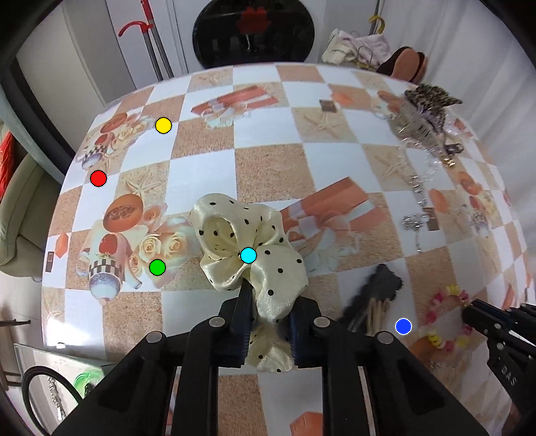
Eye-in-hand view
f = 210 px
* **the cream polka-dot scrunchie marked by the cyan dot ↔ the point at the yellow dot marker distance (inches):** 8.2
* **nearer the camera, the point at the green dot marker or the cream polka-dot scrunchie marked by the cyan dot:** cream polka-dot scrunchie marked by the cyan dot
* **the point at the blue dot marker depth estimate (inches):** 5.0
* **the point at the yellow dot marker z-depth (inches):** 8.0
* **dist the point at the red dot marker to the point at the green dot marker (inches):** 5.9
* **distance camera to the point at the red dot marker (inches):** 6.9
